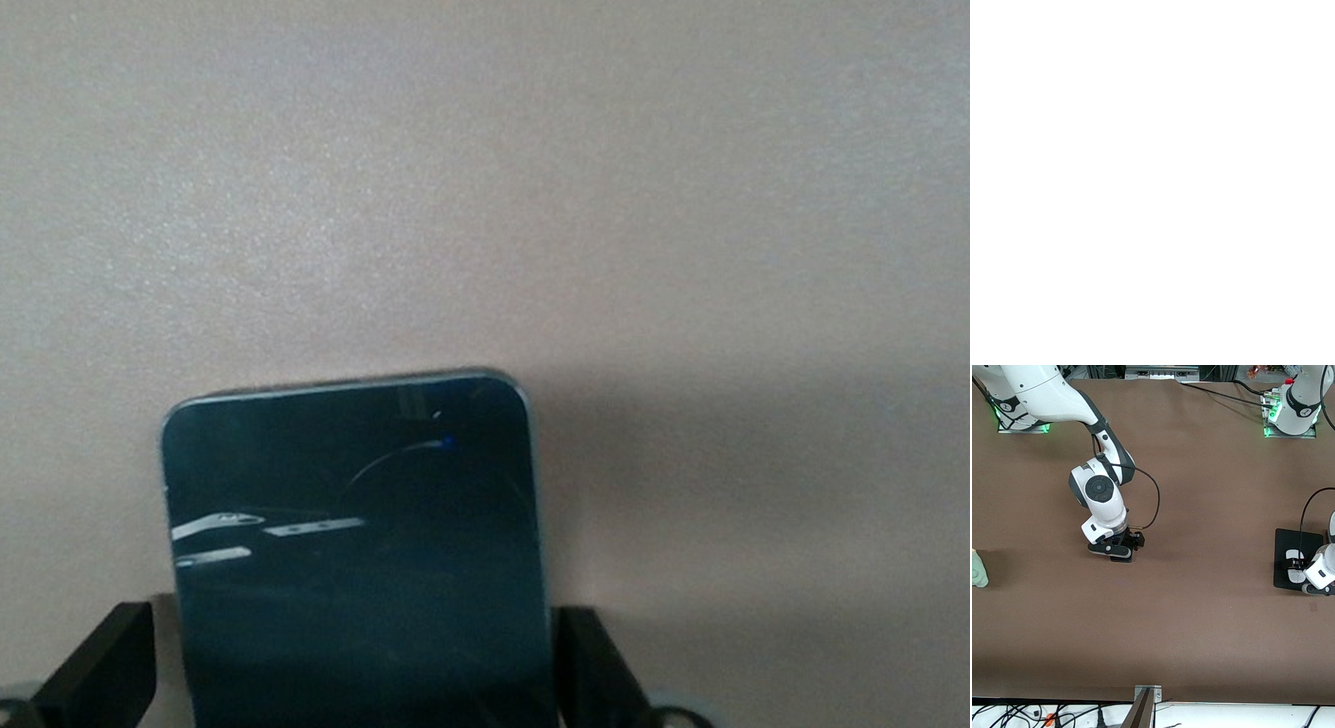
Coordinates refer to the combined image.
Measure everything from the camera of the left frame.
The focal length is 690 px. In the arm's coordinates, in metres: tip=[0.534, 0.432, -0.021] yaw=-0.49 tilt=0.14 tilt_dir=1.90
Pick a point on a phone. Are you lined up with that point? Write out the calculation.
Phone: at (362, 576)
Going straight down, the gripper lands at: (362, 624)
Offset right in the image ~ 0.006 m
Offset up in the image ~ 0.021 m
Image right, in the arm's axes = (cos(yaw), sin(yaw)) = (cos(-0.49), sin(-0.49)) = (0.882, -0.471)
Image up, in the arm's axes = (-sin(yaw), cos(yaw)) = (0.471, 0.882)
Move = offset right * image right + offset up * image up = 0.006 * (0.882, -0.471) + 0.021 * (0.471, 0.882) = (0.015, 0.016) m
Target = tip + move = (0.534, 0.432) + (0.015, 0.016) = (0.549, 0.448) m
Length of the move = sqrt(0.015**2 + 0.016**2) = 0.022 m
Lined up (within 0.02 m)? 0.022 >= 0.02, so no
